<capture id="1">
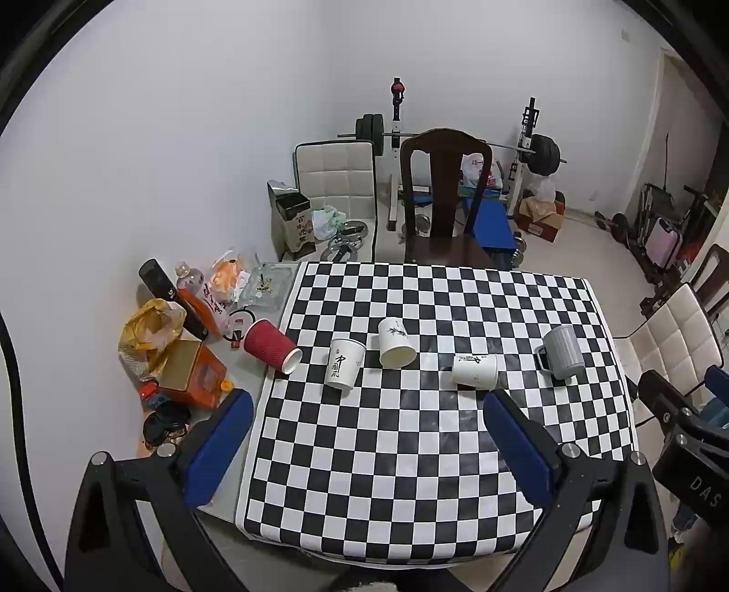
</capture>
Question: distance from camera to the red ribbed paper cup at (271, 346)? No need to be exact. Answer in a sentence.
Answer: The red ribbed paper cup at (271, 346) appears at a camera distance of 21 inches.

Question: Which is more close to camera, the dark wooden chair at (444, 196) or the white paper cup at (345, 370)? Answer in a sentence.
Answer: In this photo, of the dark wooden chair at (444, 196) and the white paper cup at (345, 370), the one closer to the camera is the white paper cup.

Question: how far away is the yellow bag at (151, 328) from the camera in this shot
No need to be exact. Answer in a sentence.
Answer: The estimated depth of the yellow bag at (151, 328) from the camera is 18 inches.

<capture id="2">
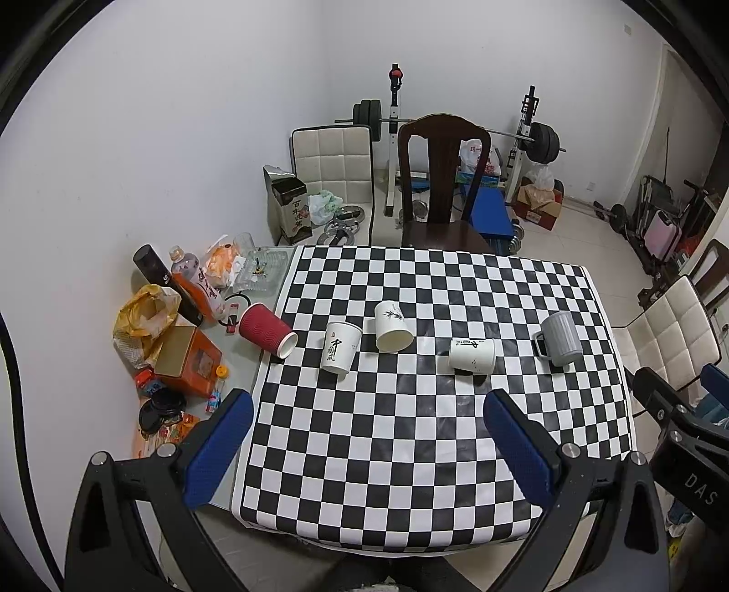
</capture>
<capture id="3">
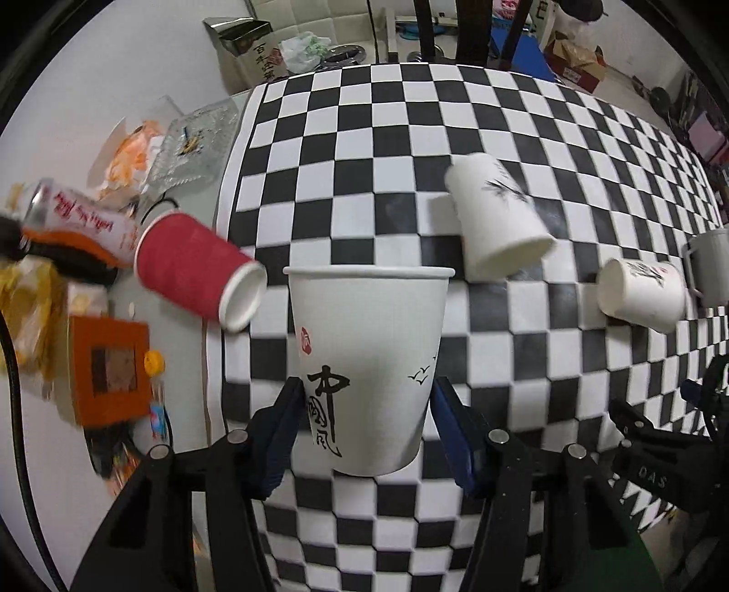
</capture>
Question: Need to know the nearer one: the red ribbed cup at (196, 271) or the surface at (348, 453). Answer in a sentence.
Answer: Of the red ribbed cup at (196, 271) and the surface at (348, 453), the shallower in depth is the surface at (348, 453).

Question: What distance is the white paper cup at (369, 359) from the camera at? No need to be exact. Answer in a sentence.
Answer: The white paper cup at (369, 359) has a depth from the camera of 3 inches.

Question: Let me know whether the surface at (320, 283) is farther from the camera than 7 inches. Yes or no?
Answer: No

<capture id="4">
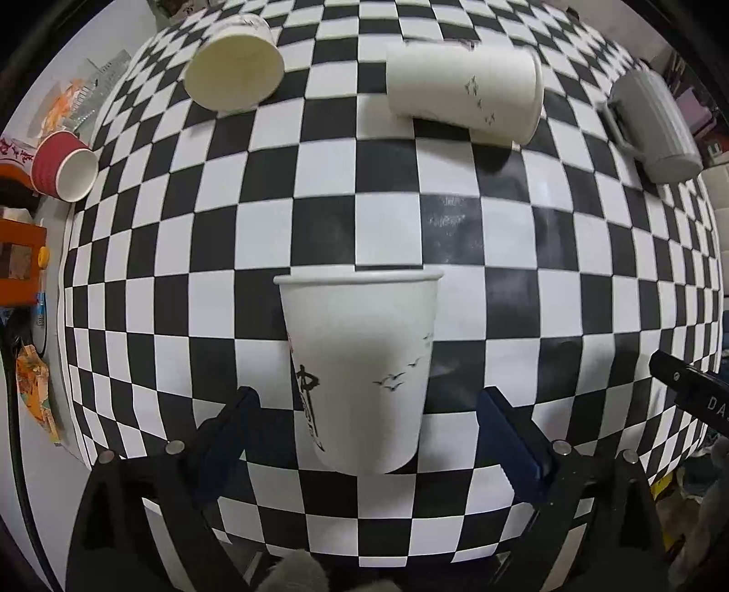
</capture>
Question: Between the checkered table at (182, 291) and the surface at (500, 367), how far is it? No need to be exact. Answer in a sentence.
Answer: In the real scene, the surface at (500, 367) and the checkered table at (182, 291) are separated by 8 inches, point to point.

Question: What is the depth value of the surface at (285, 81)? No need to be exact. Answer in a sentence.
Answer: In this image, the depth of the surface at (285, 81) is roughly 6 inches.

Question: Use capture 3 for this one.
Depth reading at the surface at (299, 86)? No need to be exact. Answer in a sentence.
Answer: In camera coordinates, the surface at (299, 86) has a depth of 11 inches.

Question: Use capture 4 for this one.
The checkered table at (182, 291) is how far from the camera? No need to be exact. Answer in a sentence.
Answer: Seen from the camera, the checkered table at (182, 291) lies at a depth of 6 inches.

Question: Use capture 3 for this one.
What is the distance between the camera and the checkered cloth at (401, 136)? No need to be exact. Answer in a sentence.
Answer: The distance from the camera to the checkered cloth at (401, 136) is 10 inches.

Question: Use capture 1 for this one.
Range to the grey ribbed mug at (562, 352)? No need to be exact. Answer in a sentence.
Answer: From where the picture was taken, the grey ribbed mug at (562, 352) is about 19 inches away.

